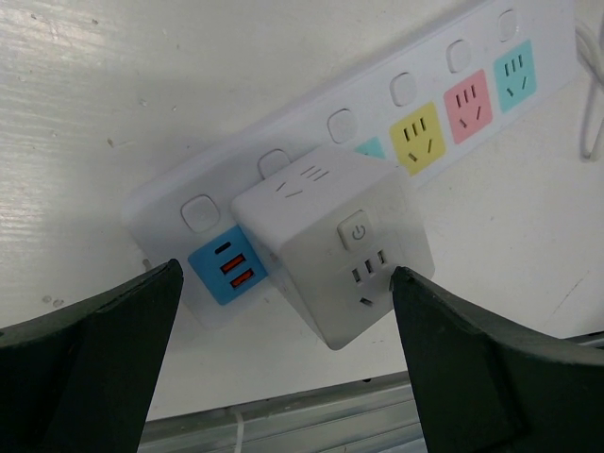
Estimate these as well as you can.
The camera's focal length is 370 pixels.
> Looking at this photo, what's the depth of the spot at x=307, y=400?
27.8 cm
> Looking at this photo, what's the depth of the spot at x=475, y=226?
30.1 cm
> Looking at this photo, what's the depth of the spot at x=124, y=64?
16.6 cm
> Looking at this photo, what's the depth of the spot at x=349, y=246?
13.7 cm
